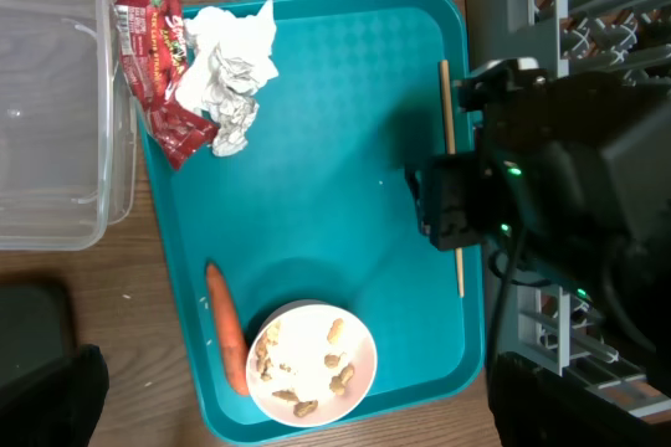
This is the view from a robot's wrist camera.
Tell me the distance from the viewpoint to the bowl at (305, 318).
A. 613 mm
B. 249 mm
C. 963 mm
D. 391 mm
D
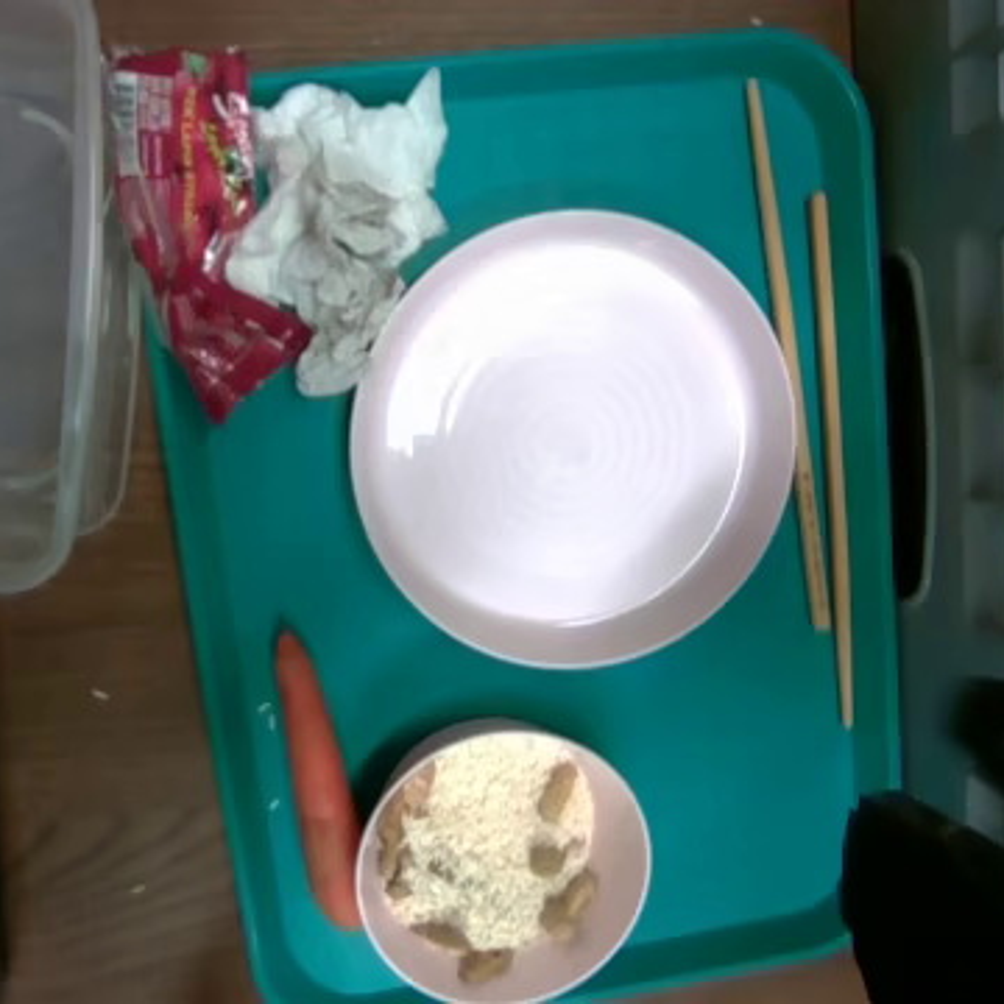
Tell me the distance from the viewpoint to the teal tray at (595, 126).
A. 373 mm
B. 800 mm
A
